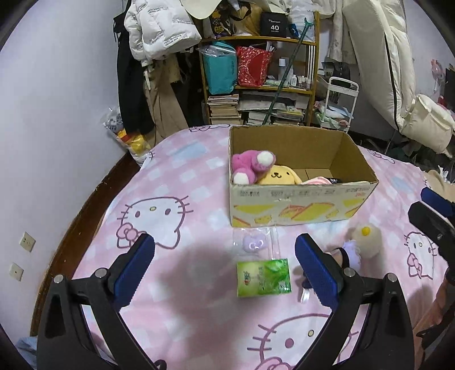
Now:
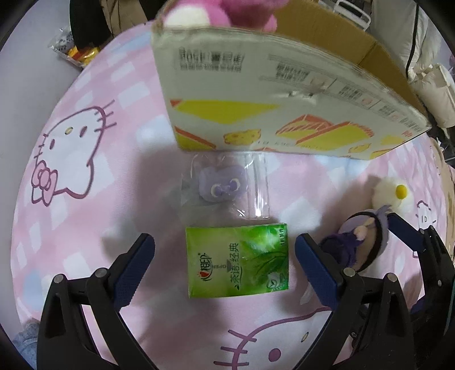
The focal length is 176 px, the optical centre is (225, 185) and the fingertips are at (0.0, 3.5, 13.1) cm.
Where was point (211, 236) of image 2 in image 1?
[249, 264]
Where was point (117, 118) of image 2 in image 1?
[192, 207]
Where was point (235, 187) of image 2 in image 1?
[261, 244]
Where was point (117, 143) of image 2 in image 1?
[195, 222]
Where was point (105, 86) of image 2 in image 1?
[176, 183]
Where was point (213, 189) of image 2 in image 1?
[250, 245]
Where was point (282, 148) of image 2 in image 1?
[285, 223]
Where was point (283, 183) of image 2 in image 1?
[288, 241]
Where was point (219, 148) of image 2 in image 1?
[252, 226]
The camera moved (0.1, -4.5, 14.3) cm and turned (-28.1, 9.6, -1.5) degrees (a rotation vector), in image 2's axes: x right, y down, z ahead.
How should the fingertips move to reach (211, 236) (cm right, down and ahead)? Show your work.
Same point in image 1: (249, 264)
Lens distortion: too large to triangulate
Depth by eye ≈ 11.5 cm
Right of the camera = (x - centre x) × depth / focal length = (211 - 225) × 11.5 / 176 = -0.9 cm
Down from the camera = (y - centre y) × depth / focal length = (236 - 185) × 11.5 / 176 = 3.3 cm
From the fingertips = (right, down, depth) - fingertips = (-0.9, 3.3, 11.5) - (0.0, 3.5, 13.1) = (-0.9, -0.2, -1.6) cm
If I closed now, would that point be between the fingertips? yes
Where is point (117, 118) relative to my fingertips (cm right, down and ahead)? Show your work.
Same point in image 1: (192, 207)
Lens distortion: too large to triangulate
Depth by eye ≈ 15.3 cm
Right of the camera ≈ -11.6 cm
Down from the camera ≈ -7.2 cm
From the fingertips = (right, down, depth) - fingertips = (-11.6, -7.2, 15.3) - (0.0, 3.5, 13.1) = (-11.6, -10.7, 2.2) cm
If I closed now, would that point be between the fingertips? no
